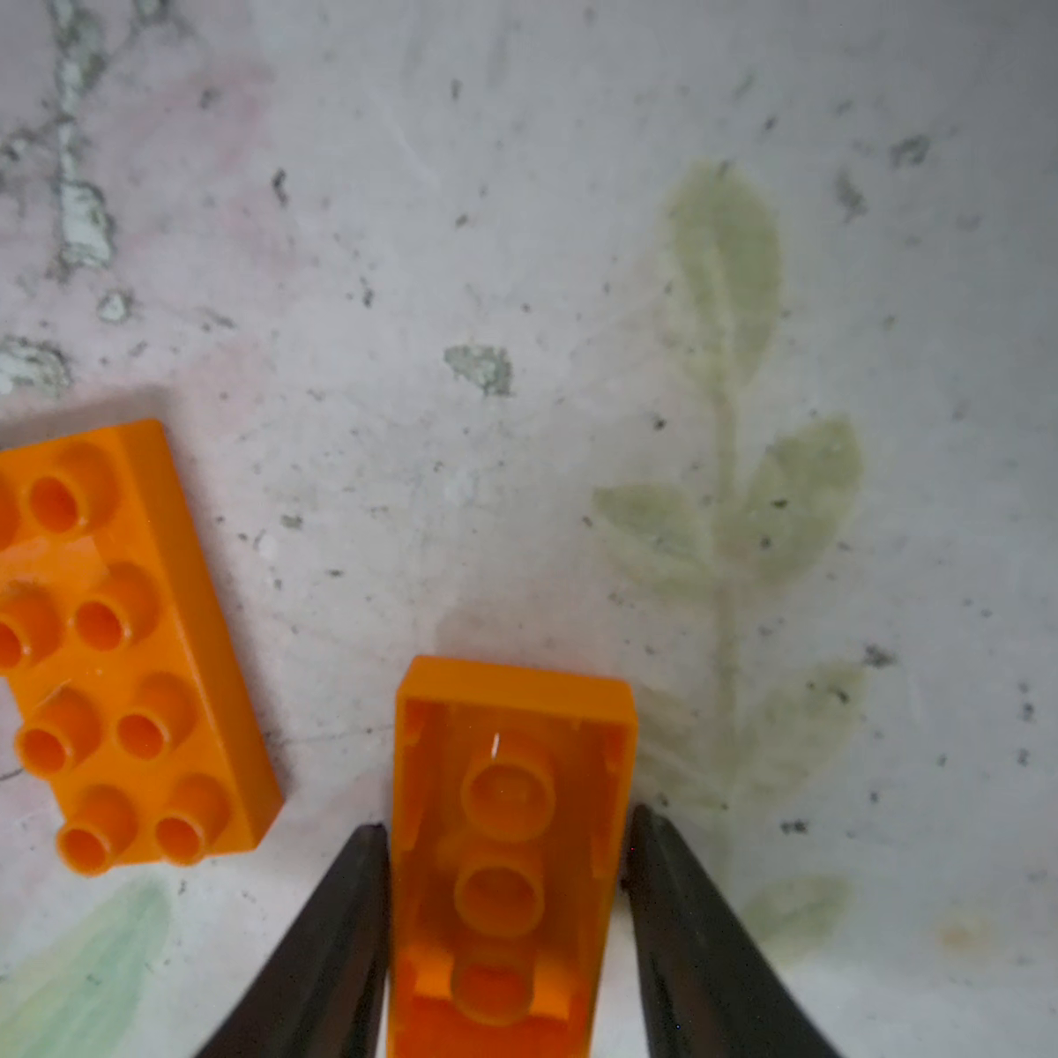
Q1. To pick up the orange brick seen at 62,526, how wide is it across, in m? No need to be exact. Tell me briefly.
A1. roughly 0.03m

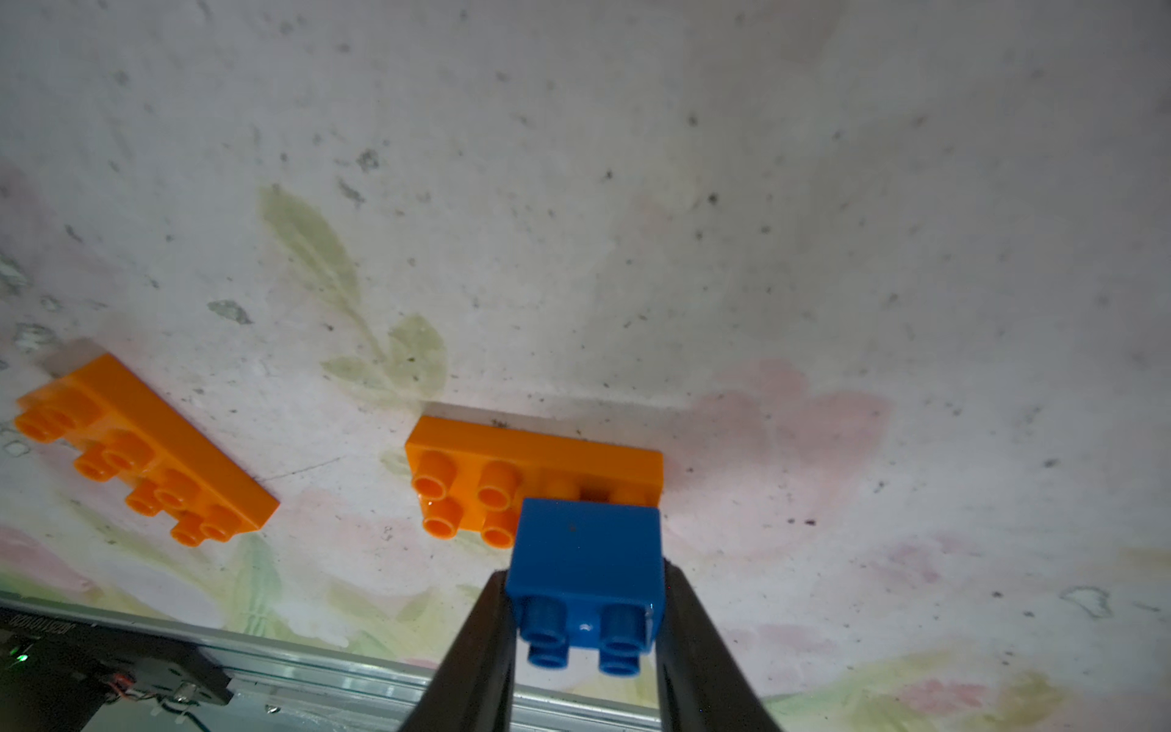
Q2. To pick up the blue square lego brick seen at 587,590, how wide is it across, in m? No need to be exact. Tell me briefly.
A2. roughly 0.03m

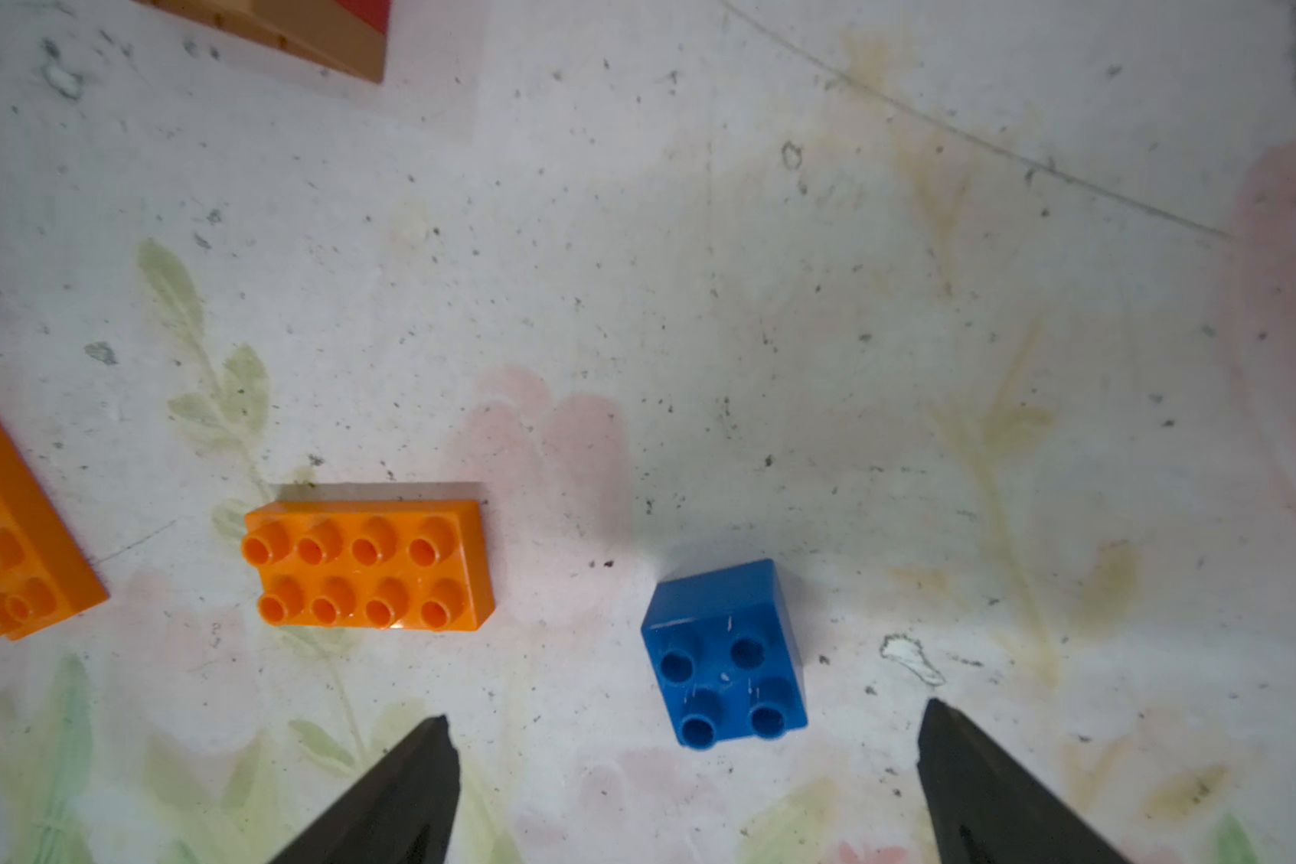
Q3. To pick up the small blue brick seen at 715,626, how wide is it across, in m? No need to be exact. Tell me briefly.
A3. roughly 0.03m

